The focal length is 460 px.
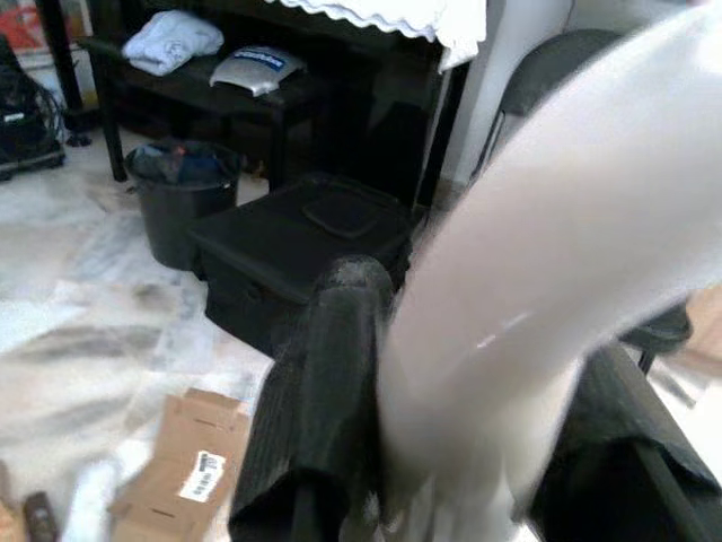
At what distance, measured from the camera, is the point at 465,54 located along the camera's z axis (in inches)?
37.10

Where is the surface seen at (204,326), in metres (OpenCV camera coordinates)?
(-0.374, 0.144, 1.042)

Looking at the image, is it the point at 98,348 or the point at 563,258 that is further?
the point at 98,348

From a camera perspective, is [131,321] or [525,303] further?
[131,321]

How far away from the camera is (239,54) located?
112.6 cm

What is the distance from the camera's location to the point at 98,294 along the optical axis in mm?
1063

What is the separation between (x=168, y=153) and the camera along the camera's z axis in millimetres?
1110

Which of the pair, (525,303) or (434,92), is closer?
(525,303)

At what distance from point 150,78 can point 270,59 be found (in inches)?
12.42

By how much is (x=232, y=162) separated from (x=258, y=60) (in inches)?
10.22

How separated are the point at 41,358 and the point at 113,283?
0.791ft

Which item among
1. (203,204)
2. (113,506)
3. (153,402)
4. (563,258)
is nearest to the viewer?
(563,258)

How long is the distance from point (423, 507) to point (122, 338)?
42.13 inches

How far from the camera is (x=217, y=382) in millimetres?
931

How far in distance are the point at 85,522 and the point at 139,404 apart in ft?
0.750

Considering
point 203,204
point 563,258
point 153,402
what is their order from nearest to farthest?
point 563,258, point 153,402, point 203,204

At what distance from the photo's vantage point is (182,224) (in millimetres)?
1077

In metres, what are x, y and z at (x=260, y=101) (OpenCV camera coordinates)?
(-0.248, -0.383, 1.051)

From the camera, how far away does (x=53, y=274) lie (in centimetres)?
108.7

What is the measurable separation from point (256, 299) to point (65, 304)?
0.481 metres

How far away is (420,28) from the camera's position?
3.124 ft

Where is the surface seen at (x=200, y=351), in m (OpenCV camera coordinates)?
(-0.363, 0.190, 0.983)

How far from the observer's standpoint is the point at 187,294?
1.112 m
